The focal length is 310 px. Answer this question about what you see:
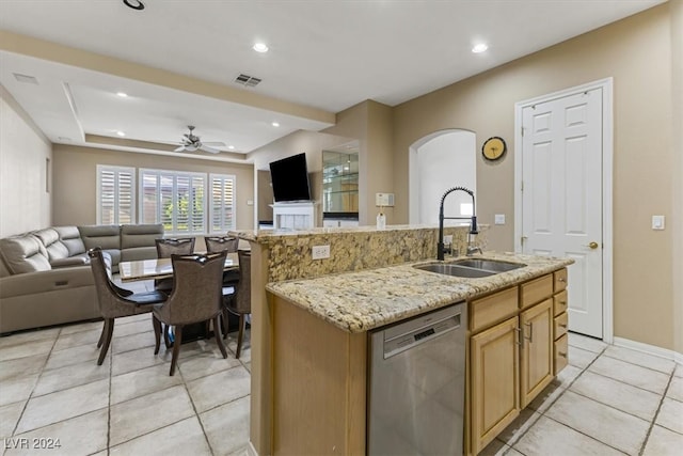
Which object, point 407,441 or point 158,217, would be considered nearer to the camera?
point 407,441

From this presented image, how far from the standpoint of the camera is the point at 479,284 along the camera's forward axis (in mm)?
1446

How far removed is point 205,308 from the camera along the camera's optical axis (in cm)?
252

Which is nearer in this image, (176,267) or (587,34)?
(176,267)

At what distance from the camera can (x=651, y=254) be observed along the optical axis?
2.67m

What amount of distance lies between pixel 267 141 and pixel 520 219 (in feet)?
19.1

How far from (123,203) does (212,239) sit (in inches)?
198

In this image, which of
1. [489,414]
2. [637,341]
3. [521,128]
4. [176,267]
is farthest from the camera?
[521,128]

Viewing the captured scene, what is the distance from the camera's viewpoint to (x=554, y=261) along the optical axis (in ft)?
7.20

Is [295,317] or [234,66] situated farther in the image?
[234,66]

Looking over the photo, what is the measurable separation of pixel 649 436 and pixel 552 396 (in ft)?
1.54

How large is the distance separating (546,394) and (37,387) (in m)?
3.61

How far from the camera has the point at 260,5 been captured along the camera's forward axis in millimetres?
2578

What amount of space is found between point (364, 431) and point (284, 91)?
4368 mm

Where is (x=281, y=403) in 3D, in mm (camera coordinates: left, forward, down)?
(280, 1418, 813)

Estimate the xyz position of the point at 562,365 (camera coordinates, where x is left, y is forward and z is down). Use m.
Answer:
(-1.57, 2.16, 0.98)

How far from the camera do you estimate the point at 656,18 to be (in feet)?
8.55

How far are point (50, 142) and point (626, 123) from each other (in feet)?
31.1

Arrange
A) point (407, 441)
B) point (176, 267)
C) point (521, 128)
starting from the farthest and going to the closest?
1. point (521, 128)
2. point (176, 267)
3. point (407, 441)

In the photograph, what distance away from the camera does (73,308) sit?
11.1 feet

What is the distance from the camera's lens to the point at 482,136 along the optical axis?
380 centimetres

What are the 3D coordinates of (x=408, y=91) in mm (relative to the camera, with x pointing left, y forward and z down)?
(-957, 4379, -1960)

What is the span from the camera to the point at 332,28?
292 cm
